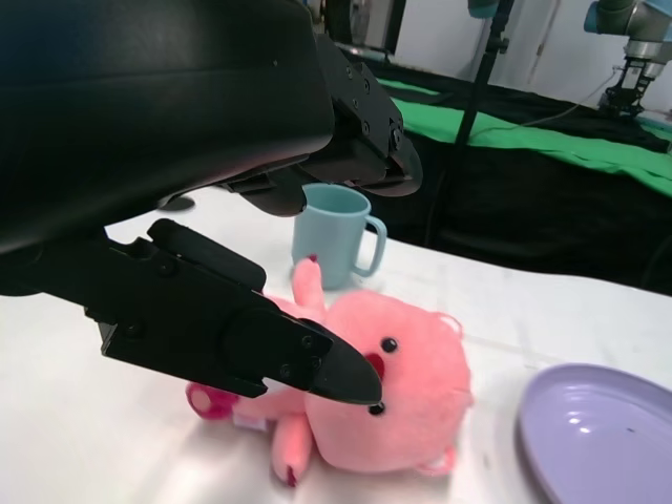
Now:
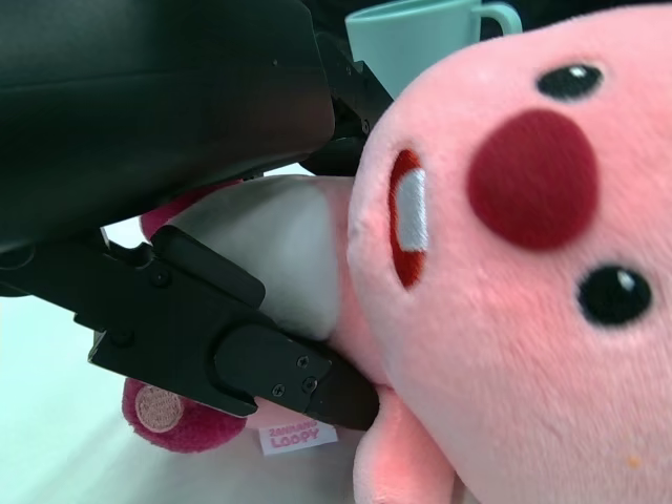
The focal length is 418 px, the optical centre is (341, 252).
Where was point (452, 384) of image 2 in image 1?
[353, 422]
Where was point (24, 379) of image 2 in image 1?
[95, 406]
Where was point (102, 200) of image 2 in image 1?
on the gripper
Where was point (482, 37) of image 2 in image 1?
[367, 230]
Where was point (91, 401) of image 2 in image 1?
[150, 422]
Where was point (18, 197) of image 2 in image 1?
on the gripper
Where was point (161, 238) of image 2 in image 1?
on the gripper
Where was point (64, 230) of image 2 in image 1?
on the gripper
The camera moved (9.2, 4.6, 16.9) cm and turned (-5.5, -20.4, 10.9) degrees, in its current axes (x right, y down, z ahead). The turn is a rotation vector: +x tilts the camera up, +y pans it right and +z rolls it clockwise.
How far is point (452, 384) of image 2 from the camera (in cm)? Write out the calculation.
Same point in image 1: (353, 422)
Lens distortion: small
With the camera's turn undone = (353, 422) rotated by (5.5, 20.4, -10.9) degrees = (538, 369)
Parallax in x = 538 - 452 = 86 px
Pixels from centre = 538 - 341 = 197 px
Depth = (focal length × move right - pixels from centre × move ahead) / parallax = (418 × 9.2 - 197 × 16.9) / 86 = (3845.6 - 3329.3) / 86 = 516.3 / 86 = 6.0 cm
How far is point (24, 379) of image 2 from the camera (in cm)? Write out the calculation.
Same point in image 1: (95, 406)
Lens distortion: small
With the camera's turn undone = (95, 406) rotated by (5.5, 20.4, -10.9) degrees = (294, 371)
Parallax in x = 294 - 24 = 270 px
Pixels from centre = 294 - 341 = -47 px
Depth = (focal length × move right - pixels from centre × move ahead) / parallax = (418 × 9.2 - (-47) × 16.9) / 270 = (3845.6 - (-794.3)) / 270 = 4639.9 / 270 = 17.2 cm
